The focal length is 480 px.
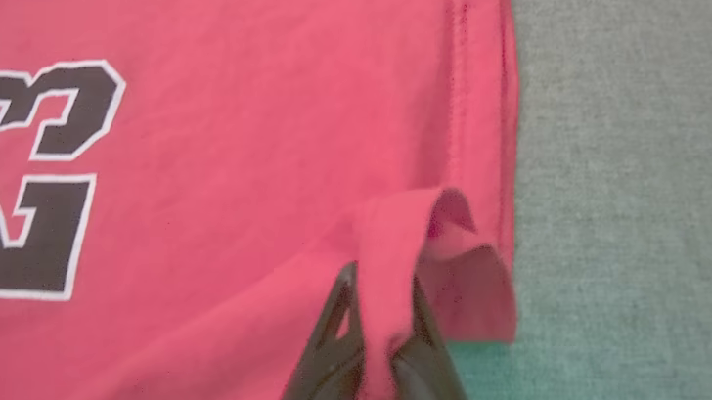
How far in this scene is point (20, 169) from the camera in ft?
0.572

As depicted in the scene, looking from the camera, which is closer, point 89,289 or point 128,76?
point 89,289

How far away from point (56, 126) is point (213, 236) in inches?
3.17

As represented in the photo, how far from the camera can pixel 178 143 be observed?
171 millimetres

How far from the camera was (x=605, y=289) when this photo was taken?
137mm

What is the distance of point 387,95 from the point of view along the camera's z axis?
0.166 metres

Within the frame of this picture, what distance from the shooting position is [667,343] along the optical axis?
0.425 ft

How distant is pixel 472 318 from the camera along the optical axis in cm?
13.1

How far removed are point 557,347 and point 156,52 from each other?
0.179m

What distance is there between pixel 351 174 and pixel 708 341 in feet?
0.376

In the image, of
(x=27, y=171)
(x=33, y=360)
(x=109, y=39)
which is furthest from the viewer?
(x=109, y=39)

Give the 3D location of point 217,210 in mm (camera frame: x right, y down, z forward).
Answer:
(-45, 4, 157)

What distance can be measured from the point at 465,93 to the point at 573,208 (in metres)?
0.053

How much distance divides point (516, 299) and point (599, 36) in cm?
10.5

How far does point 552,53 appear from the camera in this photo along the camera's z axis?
0.175m

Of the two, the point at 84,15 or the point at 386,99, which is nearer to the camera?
the point at 386,99

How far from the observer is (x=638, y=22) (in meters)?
0.178

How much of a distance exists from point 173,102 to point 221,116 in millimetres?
20

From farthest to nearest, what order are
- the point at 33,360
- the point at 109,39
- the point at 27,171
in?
the point at 109,39 > the point at 27,171 > the point at 33,360

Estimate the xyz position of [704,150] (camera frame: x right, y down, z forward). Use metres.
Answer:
(0.113, -0.016, 0.152)

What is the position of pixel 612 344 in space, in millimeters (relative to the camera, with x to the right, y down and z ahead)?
(73, 41, 131)

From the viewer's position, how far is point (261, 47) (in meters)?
0.188

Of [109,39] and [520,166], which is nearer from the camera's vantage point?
[520,166]
